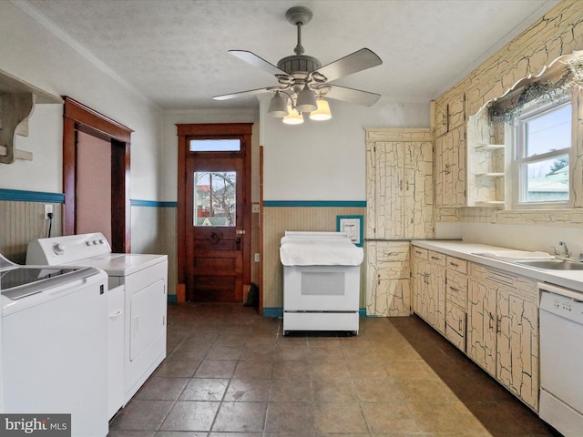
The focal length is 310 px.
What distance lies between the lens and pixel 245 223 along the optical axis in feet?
13.1

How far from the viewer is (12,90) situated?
1668 mm

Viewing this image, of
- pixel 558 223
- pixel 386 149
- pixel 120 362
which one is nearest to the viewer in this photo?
pixel 120 362

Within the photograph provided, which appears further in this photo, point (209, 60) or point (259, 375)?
point (209, 60)

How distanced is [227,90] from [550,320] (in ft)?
10.7

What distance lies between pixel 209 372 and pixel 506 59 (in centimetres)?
322

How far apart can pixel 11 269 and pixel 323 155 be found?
9.28 feet

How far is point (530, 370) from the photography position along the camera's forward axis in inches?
69.1

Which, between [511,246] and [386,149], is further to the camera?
[386,149]

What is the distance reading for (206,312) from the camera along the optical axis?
143 inches

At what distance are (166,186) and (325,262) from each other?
94.5 inches

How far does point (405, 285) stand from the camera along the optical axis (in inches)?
138

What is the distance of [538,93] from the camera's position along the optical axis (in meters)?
2.33

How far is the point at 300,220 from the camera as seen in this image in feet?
11.6

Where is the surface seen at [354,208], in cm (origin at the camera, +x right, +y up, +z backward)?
(72, 12, -354)

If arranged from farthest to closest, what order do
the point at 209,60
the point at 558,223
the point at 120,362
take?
the point at 209,60
the point at 558,223
the point at 120,362

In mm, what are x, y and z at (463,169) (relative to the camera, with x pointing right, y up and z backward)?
(1624, 461, -2938)

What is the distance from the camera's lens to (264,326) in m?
3.23

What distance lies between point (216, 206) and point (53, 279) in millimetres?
2739

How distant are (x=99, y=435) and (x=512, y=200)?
3434 millimetres

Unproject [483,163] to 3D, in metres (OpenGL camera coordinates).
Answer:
(1.83, 0.53, -2.96)

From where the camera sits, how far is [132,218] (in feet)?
10.9

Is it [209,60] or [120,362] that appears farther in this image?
[209,60]
